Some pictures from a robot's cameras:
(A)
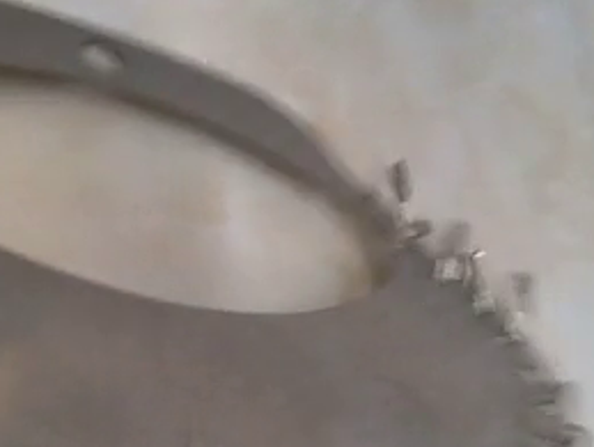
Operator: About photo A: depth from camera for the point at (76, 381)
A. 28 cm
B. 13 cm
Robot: B. 13 cm
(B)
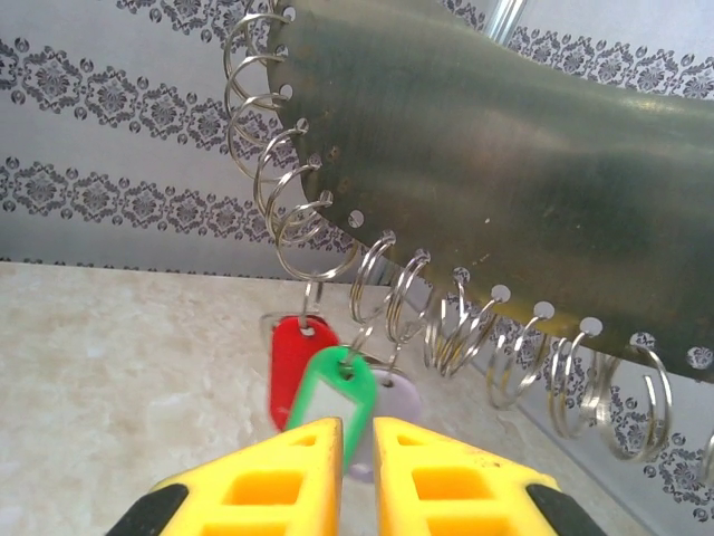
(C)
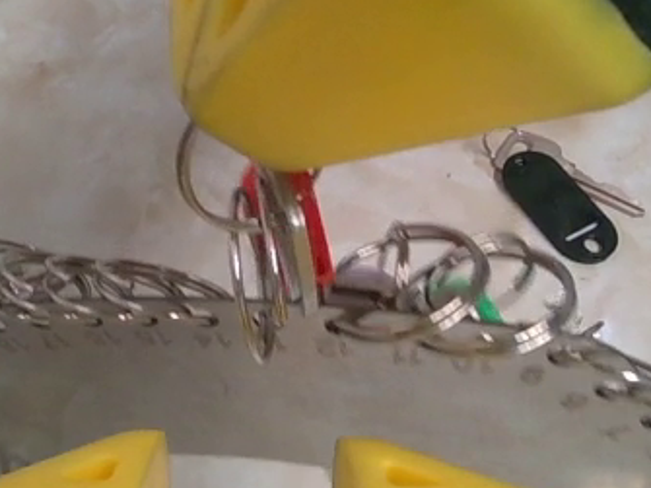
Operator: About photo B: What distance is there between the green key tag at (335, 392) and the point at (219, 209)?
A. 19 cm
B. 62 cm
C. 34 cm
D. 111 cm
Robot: B. 62 cm
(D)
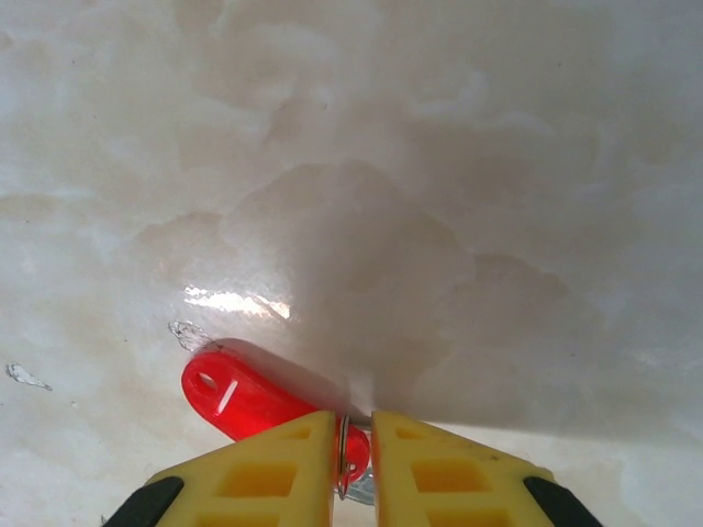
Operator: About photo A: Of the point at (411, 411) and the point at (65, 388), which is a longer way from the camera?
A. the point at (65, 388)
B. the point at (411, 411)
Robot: B. the point at (411, 411)
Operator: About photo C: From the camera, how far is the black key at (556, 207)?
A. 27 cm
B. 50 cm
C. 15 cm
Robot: A. 27 cm
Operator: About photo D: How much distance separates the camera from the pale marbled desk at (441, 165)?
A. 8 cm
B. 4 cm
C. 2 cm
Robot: A. 8 cm
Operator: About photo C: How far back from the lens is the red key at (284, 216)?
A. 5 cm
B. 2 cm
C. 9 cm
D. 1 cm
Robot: C. 9 cm
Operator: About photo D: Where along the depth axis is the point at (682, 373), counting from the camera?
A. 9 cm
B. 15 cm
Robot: A. 9 cm
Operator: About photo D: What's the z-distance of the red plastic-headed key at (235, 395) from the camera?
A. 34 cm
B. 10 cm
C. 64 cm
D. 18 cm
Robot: B. 10 cm
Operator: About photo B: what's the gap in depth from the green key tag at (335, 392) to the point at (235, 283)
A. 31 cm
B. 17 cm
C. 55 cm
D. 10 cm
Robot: C. 55 cm
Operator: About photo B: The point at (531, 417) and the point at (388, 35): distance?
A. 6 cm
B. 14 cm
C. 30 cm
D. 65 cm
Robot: D. 65 cm
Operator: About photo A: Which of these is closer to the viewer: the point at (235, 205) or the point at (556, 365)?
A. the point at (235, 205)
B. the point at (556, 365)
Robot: A. the point at (235, 205)
